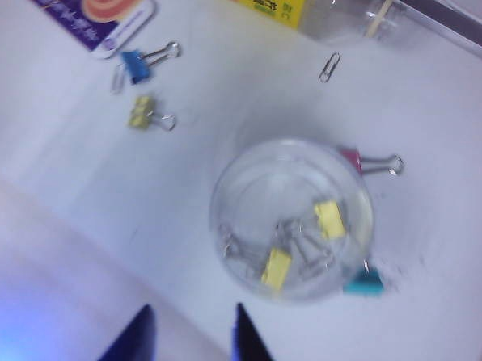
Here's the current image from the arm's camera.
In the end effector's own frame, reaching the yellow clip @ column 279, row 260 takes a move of 4.2 cm right, 12.1 cm down and 13.5 cm forward.
